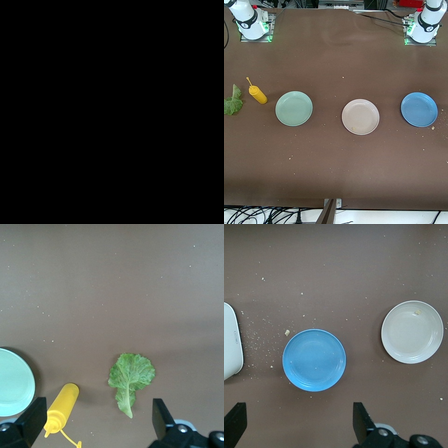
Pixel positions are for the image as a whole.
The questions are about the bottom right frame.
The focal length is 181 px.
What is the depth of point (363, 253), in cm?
56.0
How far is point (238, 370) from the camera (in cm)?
55.5
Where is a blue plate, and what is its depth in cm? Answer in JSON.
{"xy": [314, 360], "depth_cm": 58.1}
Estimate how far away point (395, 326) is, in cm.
57.0
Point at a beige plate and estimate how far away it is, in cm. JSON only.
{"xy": [412, 332], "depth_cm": 57.3}
